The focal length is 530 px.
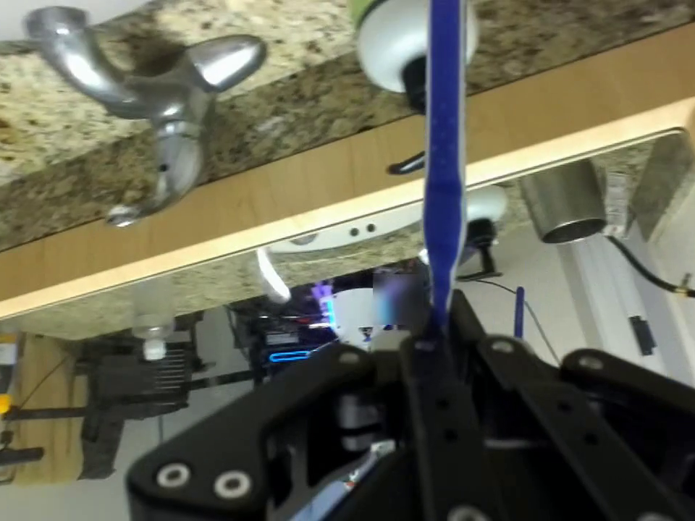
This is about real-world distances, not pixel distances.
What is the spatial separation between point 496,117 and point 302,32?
0.570ft

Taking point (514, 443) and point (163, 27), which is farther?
point (163, 27)

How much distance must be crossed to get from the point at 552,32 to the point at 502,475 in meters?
0.40

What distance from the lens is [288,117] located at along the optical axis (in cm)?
47.3

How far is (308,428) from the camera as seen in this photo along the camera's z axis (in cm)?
10.4

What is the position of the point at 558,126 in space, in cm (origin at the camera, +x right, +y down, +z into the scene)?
(15.0, -9.6, 38.1)

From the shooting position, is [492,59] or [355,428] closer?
[355,428]

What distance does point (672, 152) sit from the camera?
16.03 inches

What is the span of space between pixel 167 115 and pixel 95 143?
0.534 feet

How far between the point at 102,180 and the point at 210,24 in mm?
205

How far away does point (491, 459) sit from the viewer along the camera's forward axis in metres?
0.09

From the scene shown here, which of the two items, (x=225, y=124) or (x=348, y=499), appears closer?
(x=348, y=499)

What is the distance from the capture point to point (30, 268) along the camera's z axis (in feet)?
1.75

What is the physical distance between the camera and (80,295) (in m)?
0.53

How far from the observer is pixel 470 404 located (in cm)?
9.9

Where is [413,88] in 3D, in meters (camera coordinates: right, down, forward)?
(0.038, -0.098, 0.305)

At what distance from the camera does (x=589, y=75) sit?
15.09 inches
